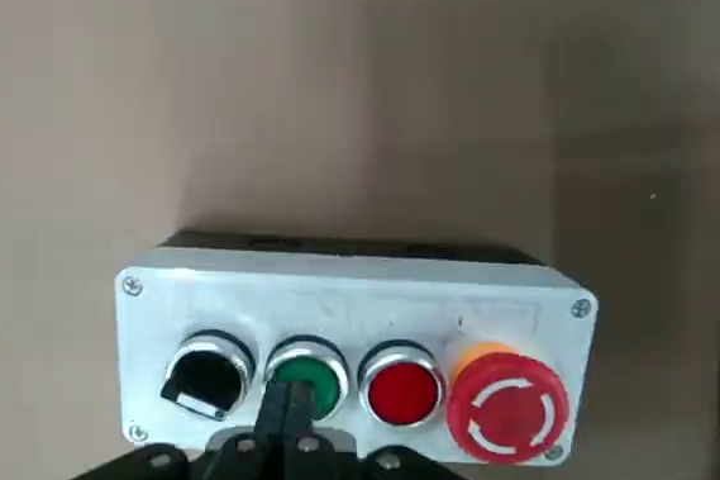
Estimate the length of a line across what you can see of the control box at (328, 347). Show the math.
Real span: about 16.7 cm
Edges: (118, 338), (587, 359)
Span in the image = sqrt((587 - 118)^2 + (359 - 338)^2) = 469 px
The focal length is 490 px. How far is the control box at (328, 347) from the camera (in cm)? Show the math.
Depth = focal length * real span / span in the image = 490 * 16.7 / 469 = 17.4 cm
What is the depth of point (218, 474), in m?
0.097
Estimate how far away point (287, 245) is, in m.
0.223
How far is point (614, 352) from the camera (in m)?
0.246
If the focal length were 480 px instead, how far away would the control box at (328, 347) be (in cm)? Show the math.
Depth = focal length * real span / span in the image = 480 * 16.7 / 469 = 17.1 cm
